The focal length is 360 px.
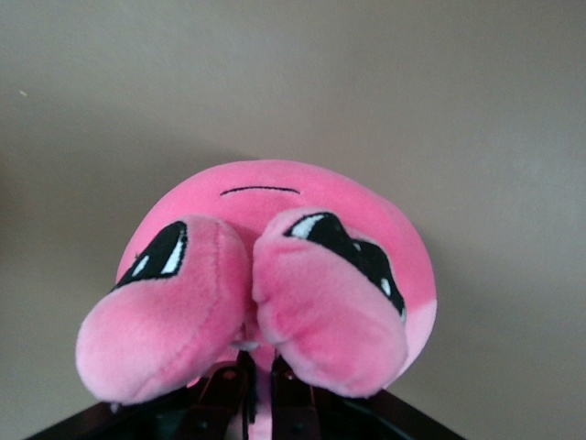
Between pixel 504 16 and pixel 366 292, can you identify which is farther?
pixel 504 16

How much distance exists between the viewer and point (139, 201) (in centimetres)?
28.4

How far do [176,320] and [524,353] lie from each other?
1.004 ft

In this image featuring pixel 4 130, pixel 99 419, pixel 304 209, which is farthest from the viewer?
pixel 4 130

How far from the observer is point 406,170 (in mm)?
268

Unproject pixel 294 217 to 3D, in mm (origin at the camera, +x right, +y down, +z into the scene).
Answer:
(0, -1, 125)

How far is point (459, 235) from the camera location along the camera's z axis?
10.84 inches

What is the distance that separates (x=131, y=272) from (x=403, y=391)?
274 millimetres

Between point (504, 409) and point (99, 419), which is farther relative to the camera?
point (504, 409)

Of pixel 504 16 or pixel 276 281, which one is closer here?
pixel 276 281

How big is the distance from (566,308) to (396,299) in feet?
0.834

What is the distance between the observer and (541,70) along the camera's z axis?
0.250m

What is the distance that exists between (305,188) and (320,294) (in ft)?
0.274

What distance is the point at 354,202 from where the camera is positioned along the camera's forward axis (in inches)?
7.36

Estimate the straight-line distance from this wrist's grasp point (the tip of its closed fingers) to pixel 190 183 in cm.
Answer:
9.4

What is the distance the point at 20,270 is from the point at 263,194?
0.263 m

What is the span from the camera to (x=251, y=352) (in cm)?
13.2

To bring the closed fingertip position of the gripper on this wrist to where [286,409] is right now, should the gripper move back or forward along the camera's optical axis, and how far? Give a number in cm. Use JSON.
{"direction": "back", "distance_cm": 6.8}

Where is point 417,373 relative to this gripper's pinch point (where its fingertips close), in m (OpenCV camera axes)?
(0.115, 0.069, 0.135)

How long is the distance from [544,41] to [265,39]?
197 millimetres

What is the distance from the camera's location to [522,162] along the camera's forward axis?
0.263 m

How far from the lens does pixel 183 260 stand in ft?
0.363

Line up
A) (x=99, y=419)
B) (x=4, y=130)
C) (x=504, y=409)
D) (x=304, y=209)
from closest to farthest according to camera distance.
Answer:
(x=99, y=419) < (x=304, y=209) < (x=4, y=130) < (x=504, y=409)

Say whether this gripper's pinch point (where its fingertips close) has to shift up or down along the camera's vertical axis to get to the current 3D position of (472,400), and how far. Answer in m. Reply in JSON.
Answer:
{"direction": "down", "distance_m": 0.094}

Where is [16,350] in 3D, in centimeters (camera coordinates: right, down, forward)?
(-25.1, 11.6, 31.6)

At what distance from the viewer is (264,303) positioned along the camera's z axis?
0.348 ft

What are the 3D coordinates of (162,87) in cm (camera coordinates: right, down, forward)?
(-10.0, -10.1, 26.6)
